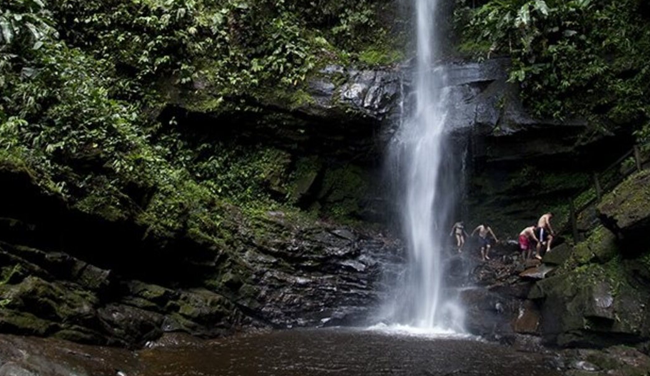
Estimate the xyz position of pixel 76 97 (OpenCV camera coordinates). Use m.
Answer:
(-4.75, -1.72, 9.25)

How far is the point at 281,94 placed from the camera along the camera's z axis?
538 inches

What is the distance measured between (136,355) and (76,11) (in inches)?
420

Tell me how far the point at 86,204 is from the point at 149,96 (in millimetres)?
6134

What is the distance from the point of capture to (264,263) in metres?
11.5

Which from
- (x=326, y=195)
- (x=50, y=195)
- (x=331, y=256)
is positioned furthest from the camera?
(x=326, y=195)

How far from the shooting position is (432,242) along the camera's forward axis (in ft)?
47.0

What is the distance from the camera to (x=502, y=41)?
14111 millimetres

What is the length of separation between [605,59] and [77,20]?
46.5ft

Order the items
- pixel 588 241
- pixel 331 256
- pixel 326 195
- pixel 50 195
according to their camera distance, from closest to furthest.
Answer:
pixel 50 195 < pixel 588 241 < pixel 331 256 < pixel 326 195

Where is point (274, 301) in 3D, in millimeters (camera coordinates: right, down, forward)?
(-1121, 2529, 10862)

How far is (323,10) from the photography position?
16.5 meters

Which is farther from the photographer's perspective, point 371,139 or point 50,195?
point 371,139

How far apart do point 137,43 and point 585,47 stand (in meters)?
12.2

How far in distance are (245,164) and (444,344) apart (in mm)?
7865

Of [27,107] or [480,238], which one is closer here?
[27,107]

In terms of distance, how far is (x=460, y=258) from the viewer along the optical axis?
12.9 meters

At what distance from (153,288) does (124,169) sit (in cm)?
227

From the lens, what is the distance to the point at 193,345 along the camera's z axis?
808 centimetres

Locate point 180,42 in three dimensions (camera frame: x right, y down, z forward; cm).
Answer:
(-412, -413, 1385)

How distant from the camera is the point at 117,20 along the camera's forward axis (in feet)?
45.2

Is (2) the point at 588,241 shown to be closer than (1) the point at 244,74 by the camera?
Yes

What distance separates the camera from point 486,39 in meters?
14.9
